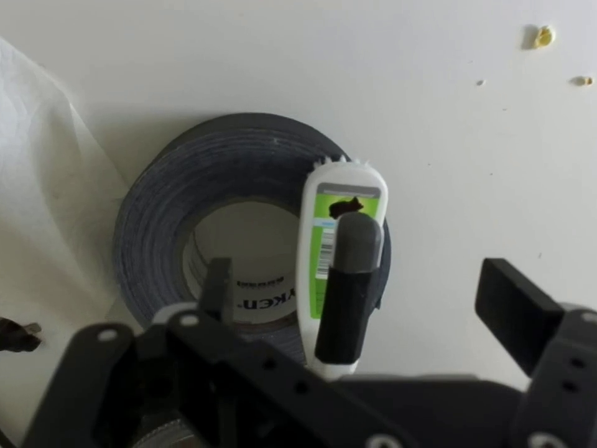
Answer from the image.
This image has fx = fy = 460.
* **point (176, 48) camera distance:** 9.8 inches
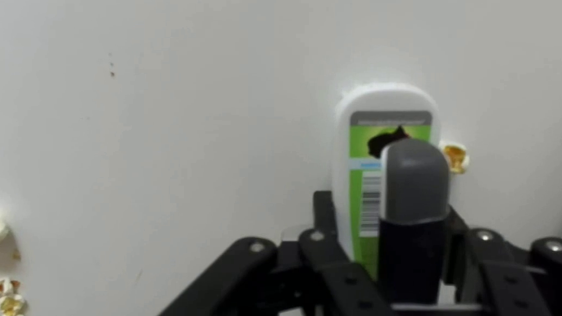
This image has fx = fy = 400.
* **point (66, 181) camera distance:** 6.9 inches
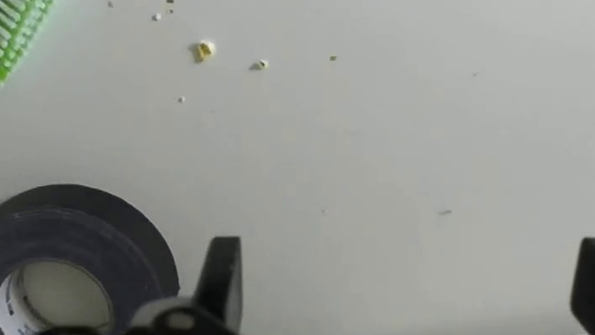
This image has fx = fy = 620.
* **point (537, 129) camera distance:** 17.2 inches
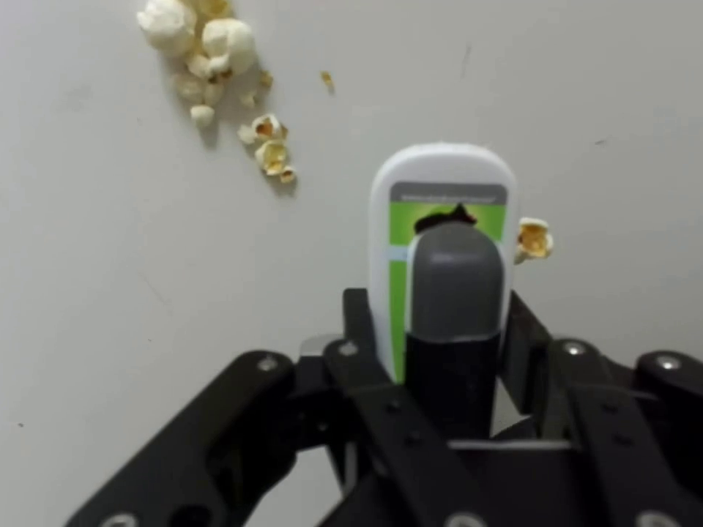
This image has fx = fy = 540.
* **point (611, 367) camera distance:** 5.1 inches
